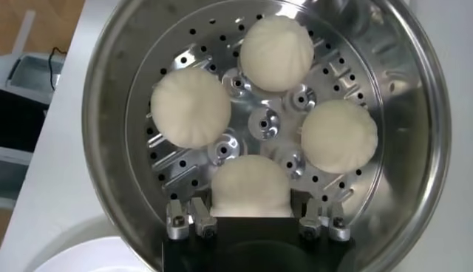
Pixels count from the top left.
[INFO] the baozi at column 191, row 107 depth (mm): 204
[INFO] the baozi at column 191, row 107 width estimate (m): 0.071
